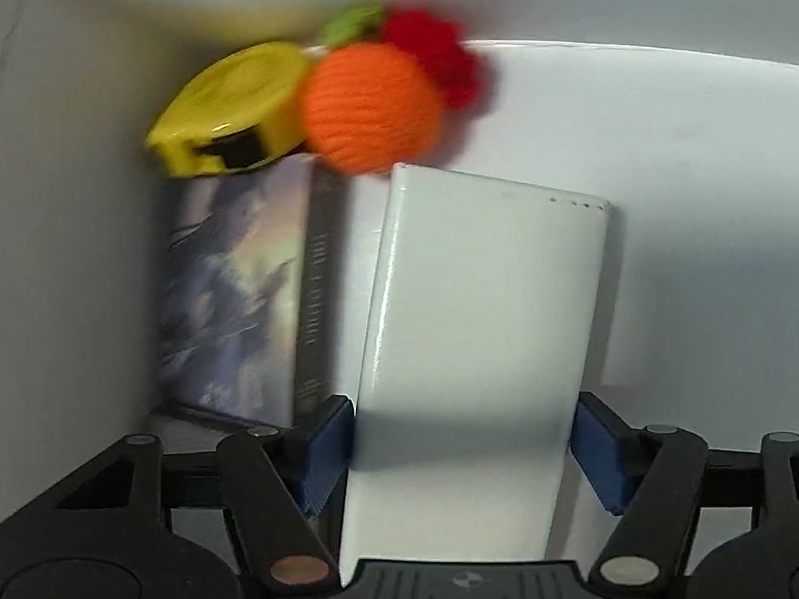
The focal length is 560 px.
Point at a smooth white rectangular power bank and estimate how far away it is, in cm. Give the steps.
Position in the image: (487, 268)
Edge pixels: (363, 369), (575, 403)
Apparent size = sqrt((575 - 363)^2 + (403 - 369)^2) = 215 px
Real size ≈ 4.9 cm
Depth = focal length * real size / apparent size = 560 * 4.9 / 215 = 12.8 cm
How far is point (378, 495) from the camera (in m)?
0.12
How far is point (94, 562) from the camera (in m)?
0.05
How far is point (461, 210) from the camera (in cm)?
12.6
